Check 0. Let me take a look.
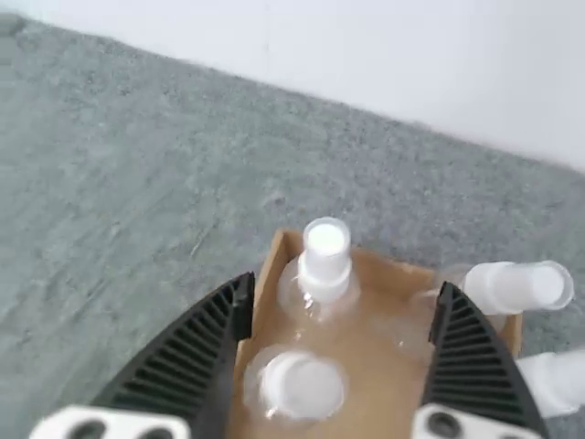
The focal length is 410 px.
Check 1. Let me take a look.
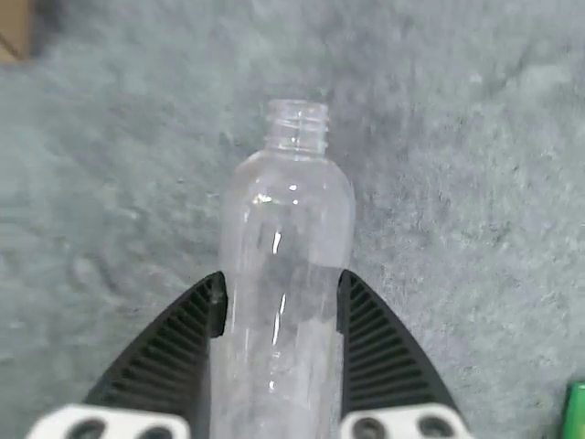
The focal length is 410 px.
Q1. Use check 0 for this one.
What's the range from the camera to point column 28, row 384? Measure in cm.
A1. 33.6 centimetres

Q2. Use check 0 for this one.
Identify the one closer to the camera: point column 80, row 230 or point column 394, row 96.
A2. point column 80, row 230

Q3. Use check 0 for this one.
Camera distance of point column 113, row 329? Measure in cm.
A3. 36.2 centimetres

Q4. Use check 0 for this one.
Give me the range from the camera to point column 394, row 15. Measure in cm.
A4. 42.7 centimetres

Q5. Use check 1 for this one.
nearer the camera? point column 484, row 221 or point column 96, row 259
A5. point column 96, row 259

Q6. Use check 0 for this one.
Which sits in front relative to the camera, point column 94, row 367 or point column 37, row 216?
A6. point column 94, row 367

